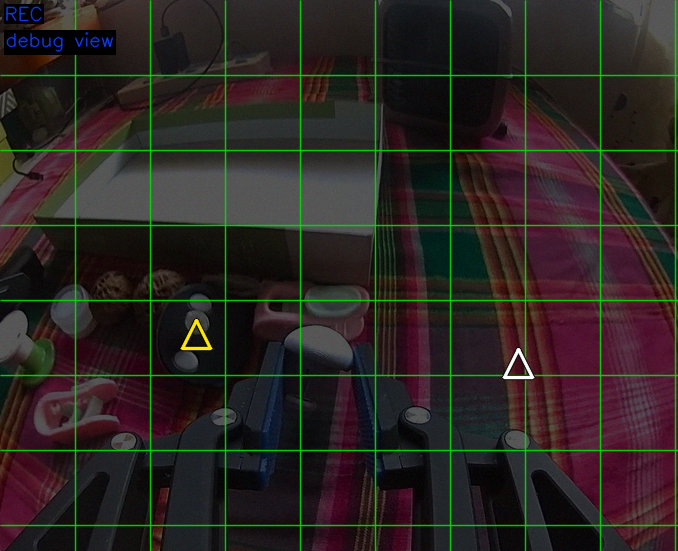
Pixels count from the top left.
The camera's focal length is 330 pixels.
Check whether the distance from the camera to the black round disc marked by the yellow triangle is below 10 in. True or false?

true

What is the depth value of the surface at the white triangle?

5.3 in

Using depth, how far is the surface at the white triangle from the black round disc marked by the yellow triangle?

5.6 in

